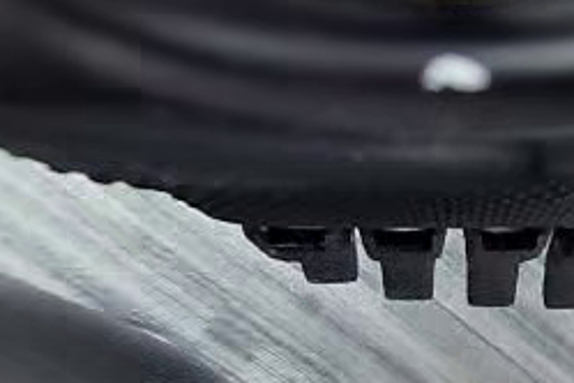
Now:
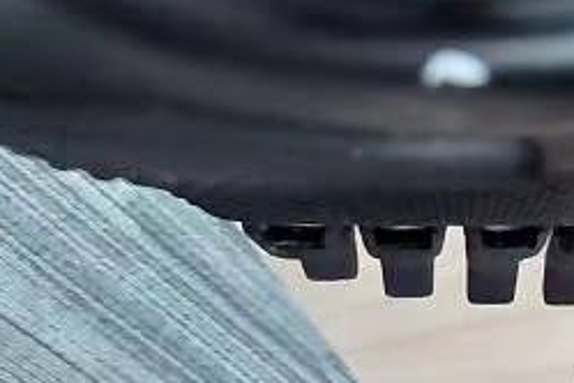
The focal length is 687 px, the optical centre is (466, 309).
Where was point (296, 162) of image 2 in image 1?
on the gripper
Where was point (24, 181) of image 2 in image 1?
hidden
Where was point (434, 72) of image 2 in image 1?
moved
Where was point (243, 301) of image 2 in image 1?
out of view
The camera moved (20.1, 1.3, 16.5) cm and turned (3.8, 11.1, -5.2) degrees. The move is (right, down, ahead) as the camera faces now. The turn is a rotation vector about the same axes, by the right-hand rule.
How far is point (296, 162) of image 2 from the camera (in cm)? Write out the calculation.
Same point in image 1: it moves with the camera, so can't triangulate
Depth ≈ 7.0 cm
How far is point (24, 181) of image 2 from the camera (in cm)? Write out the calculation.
Same point in image 1: hidden, so can't triangulate
Depth ≈ 48.4 cm
